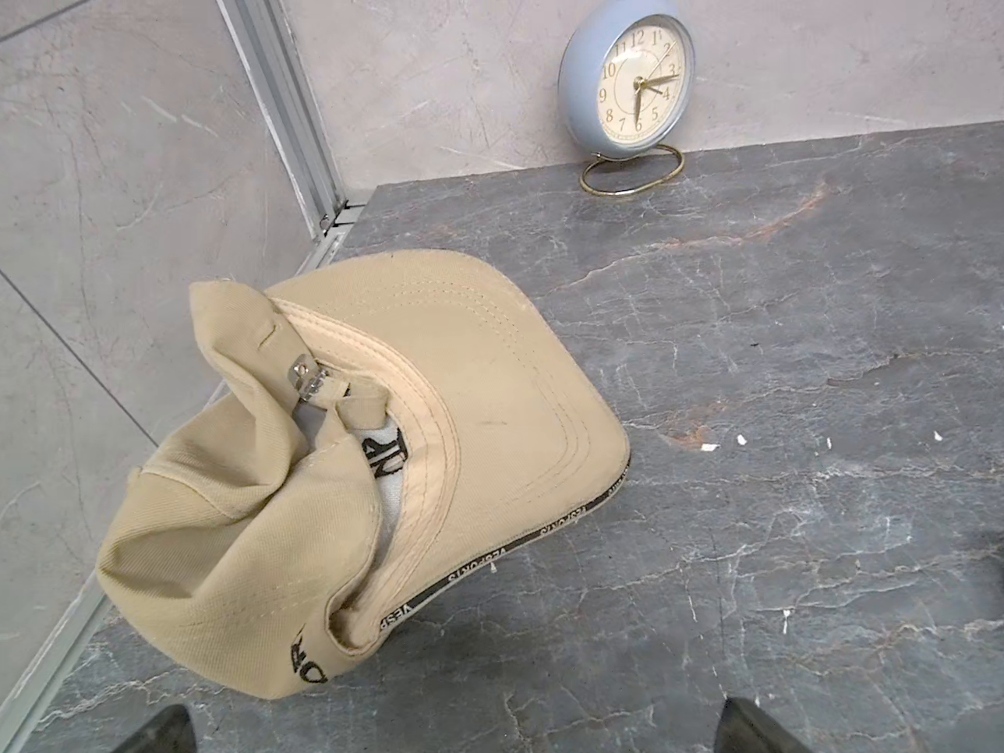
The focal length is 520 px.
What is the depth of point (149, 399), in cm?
36.1
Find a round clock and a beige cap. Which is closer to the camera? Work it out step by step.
Round clock: pixel (631, 54), depth ≈ 33.7 cm
Beige cap: pixel (266, 571), depth ≈ 19.2 cm
Comparison: 19.2 < 33.7
Answer: beige cap
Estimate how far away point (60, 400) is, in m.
0.30
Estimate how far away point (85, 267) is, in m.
0.32
